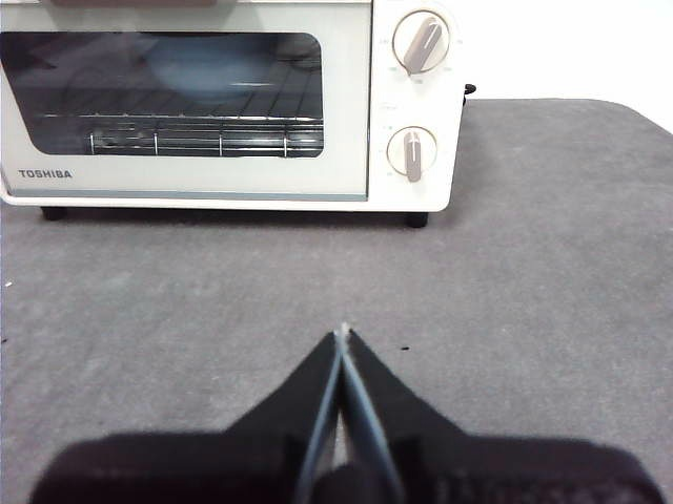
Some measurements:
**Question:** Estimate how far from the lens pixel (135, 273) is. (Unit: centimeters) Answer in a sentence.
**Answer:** The range from the camera to pixel (135, 273) is 35 cm.

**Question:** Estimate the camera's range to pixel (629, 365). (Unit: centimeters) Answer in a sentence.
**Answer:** Along the camera's viewing axis, pixel (629, 365) is 29 cm out.

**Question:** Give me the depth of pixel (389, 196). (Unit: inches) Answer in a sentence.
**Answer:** Seen from the camera, pixel (389, 196) lies at a depth of 15 in.

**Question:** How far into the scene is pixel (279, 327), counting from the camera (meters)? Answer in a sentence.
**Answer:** From the lens, pixel (279, 327) is about 0.31 m away.

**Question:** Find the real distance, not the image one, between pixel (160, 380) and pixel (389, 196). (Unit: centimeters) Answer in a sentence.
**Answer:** Pixel (160, 380) and pixel (389, 196) are 21 cm apart.

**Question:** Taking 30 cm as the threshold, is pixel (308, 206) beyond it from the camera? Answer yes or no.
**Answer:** yes

